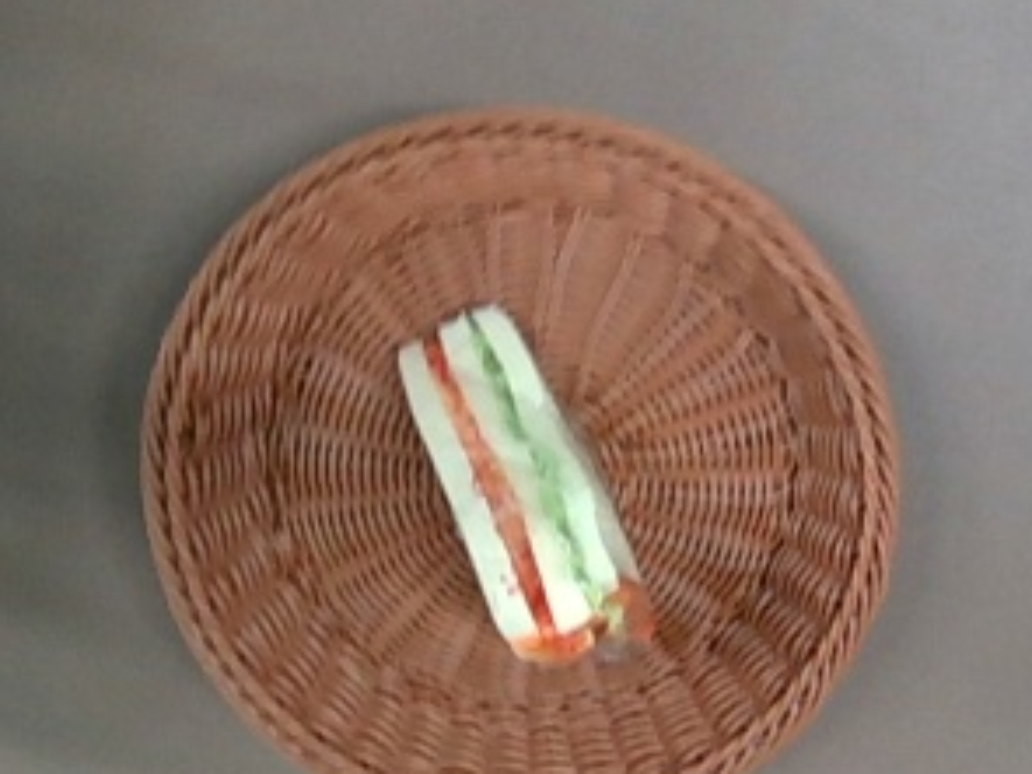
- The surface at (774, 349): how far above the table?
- About 0.017 m.
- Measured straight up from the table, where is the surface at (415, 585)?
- About 0.015 m.
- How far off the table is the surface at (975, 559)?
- About 0.000 m.
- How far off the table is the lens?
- About 0.557 m.
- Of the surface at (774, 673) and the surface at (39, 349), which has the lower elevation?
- The surface at (39, 349).
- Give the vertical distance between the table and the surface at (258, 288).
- About 0.042 m.
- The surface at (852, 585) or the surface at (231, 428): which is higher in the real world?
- The surface at (852, 585).
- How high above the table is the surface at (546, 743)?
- About 0.028 m.
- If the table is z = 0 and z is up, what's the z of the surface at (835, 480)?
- About 0.036 m.
